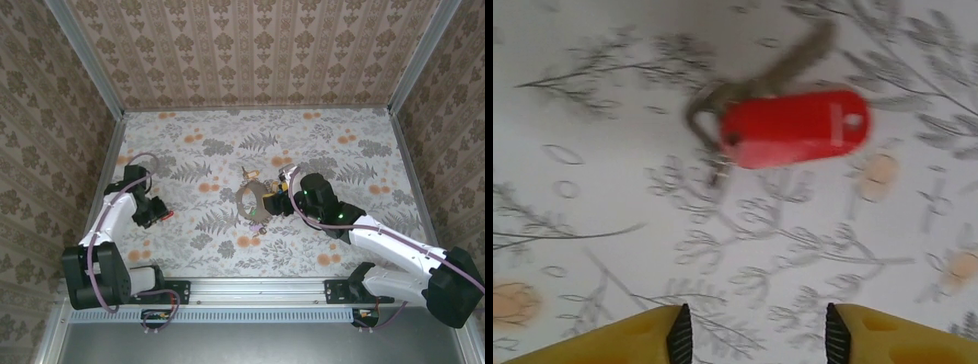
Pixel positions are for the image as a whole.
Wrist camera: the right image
Input: where's the red key located at 797,128 from the tool tip, lateral vertical and depth
Use meters. Round it. Count left and up and forward as positive.
Output: (-0.01, +0.03, +0.05)
